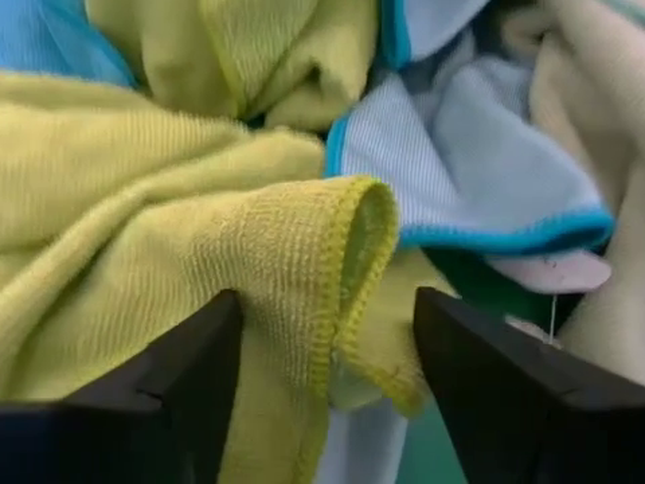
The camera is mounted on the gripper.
Query: Say the blue towel at pixel <26, 35> is blown leftward. Does it drift toward the middle or the edge of the image?
Result: The edge.
Query: Which side should I shove the blue towel at pixel <26, 35> from, right or left, so it slides out of the frame across the closer side edge?
Result: Right.
